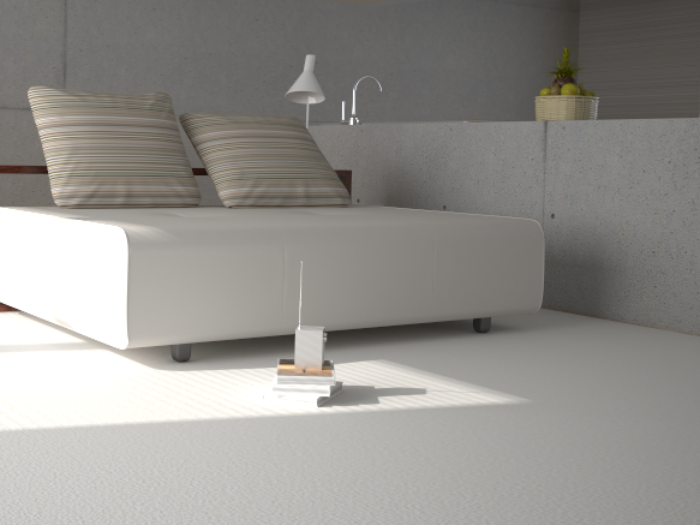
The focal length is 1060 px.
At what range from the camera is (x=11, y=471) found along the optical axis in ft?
8.51

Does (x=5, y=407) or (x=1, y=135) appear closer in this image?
(x=5, y=407)

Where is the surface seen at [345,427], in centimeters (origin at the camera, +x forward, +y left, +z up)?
(316, 2, -48)

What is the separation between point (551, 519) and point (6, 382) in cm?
197

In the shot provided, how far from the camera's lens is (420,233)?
4.57 metres

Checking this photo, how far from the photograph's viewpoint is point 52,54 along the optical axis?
7.55 meters

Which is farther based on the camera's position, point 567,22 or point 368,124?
point 567,22

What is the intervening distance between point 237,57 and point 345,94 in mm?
1128

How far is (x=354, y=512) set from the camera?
7.93ft

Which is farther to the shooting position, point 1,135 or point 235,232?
point 1,135

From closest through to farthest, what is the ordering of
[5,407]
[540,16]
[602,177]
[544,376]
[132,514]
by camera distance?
[132,514], [5,407], [544,376], [602,177], [540,16]

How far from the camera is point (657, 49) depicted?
1012cm

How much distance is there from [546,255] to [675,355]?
1371mm

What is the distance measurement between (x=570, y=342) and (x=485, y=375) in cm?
91

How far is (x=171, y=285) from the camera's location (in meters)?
3.86

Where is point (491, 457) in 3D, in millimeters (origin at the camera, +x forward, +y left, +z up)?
(2913, -375, -518)

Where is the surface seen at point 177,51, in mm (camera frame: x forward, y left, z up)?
(8155, 1351, 1653)

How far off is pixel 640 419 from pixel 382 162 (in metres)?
3.77

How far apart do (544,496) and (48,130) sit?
3339 millimetres

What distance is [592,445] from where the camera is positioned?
3081 mm

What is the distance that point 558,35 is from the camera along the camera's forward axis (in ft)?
35.0

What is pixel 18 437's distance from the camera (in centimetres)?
289

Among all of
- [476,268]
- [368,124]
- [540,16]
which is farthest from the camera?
[540,16]
